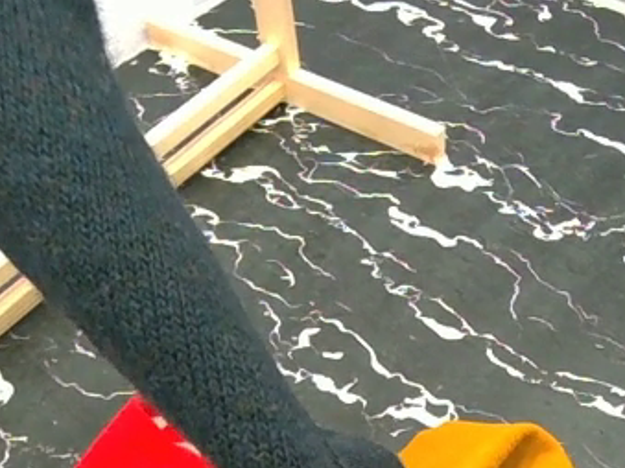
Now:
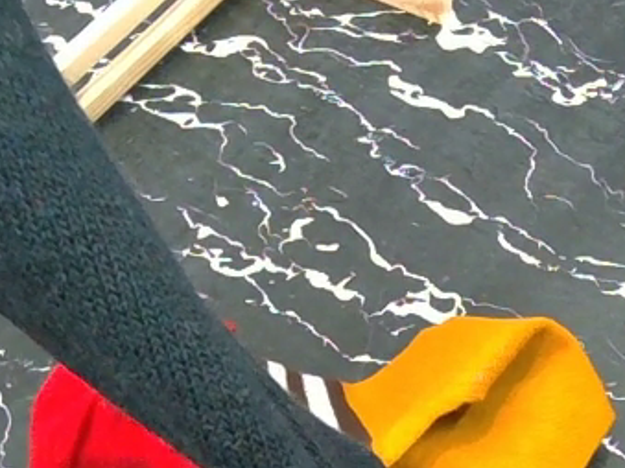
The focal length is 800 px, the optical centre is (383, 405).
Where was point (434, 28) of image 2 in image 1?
[429, 168]
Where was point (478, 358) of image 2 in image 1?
[473, 456]
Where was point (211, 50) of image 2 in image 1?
[228, 177]
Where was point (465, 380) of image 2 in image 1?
out of view
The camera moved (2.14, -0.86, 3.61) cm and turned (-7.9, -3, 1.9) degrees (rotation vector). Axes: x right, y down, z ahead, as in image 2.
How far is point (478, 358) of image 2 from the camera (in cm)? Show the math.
Same point in image 1: (473, 456)
Lens distortion: small
Corrected for the turn = (473, 456) rotated by (7.9, 3, -1.9) degrees = (516, 342)
Shift in x = 516 - 478 = 38 px
Pixels from centre = 516 - 383 = 133 px
Depth = (focal length * move right - pixels from centre * move ahead) / shift = (800 * 2.14 - 133 * 3.61) / 38 = (1712 - 480.13) / 38 = 1231.87 / 38 = 32.4 cm
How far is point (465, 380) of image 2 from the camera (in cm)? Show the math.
Same point in image 1: out of view, so can't triangulate
Depth by eye ≈ 30.5 cm
